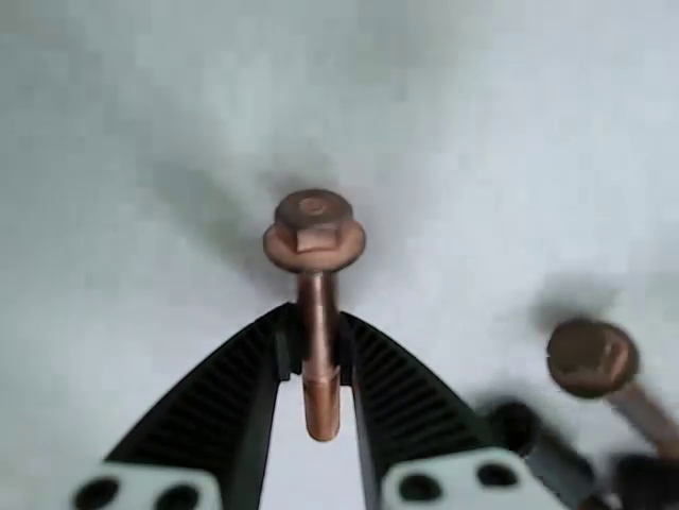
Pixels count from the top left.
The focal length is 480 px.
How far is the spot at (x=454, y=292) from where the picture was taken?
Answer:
0.117 meters
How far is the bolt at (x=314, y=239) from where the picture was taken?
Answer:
0.099 meters
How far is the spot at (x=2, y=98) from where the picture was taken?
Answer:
0.103 meters
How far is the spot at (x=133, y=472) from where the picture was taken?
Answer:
0.074 meters
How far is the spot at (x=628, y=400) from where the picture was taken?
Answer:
0.117 meters
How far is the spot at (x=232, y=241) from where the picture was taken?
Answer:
0.118 meters
